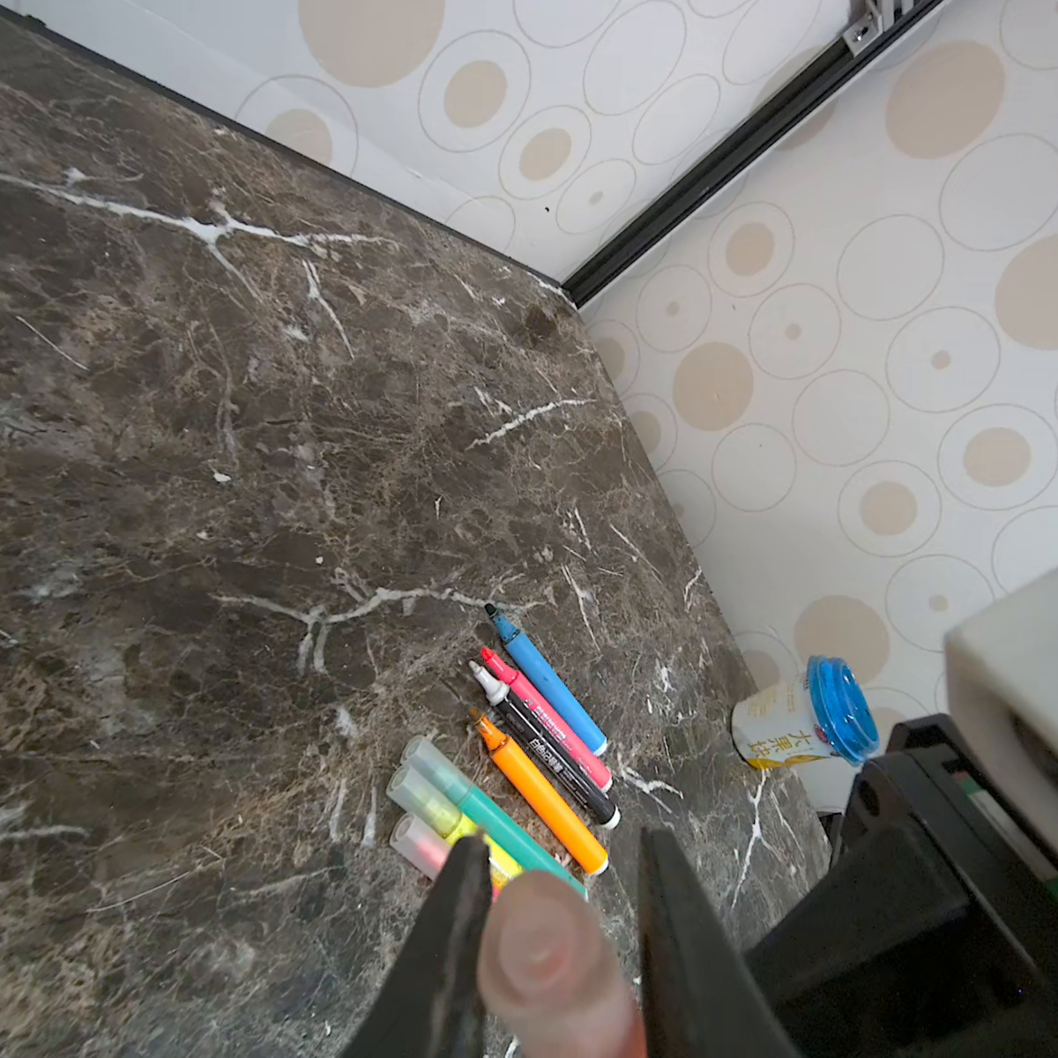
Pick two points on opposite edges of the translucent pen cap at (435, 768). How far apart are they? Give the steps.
Actual size ≈ 3.8 cm
Edges: (408, 742), (464, 796)
Size in pixels = √((464 - 408)² + (796 - 742)²) = 78 px
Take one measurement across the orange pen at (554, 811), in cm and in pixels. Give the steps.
Actual size ≈ 12.3 cm
Edges: (470, 709), (603, 870)
Size in pixels = √((603 - 470)² + (870 - 709)²) = 209 px
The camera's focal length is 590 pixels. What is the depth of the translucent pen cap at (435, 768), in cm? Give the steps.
Distance = focal length · actual size / size in pixels = 590 · 3.8 / 78 = 28.7 cm
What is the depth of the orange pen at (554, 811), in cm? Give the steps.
Distance = focal length · actual size / size in pixels = 590 · 12.3 / 209 = 34.7 cm
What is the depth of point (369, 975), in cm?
23.5
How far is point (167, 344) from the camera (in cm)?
28.3
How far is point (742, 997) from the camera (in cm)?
6.3
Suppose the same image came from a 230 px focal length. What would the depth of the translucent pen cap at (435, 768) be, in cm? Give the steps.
Distance = focal length · actual size / size in pixels = 230 · 3.8 / 78 = 11.2 cm
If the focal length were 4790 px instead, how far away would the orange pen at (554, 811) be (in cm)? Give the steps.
Distance = focal length · actual size / size in pixels = 4790 · 12.3 / 209 = 281.9 cm
